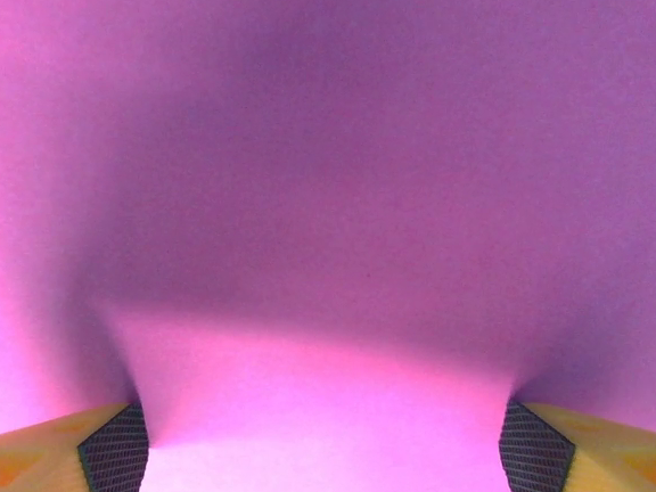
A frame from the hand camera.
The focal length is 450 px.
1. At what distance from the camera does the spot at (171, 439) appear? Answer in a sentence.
Relative to the camera, the spot at (171, 439) sits at a depth of 9.3 centimeters.
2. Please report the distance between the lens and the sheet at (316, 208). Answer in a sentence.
The sheet at (316, 208) has a depth from the camera of 7.5 centimeters.
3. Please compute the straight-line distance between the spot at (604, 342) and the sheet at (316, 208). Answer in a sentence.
Between the spot at (604, 342) and the sheet at (316, 208), the distance is 6.1 centimeters.
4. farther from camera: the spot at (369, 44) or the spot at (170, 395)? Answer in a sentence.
Seen from the camera, of the spot at (369, 44) and the spot at (170, 395) the further one is the spot at (170, 395).
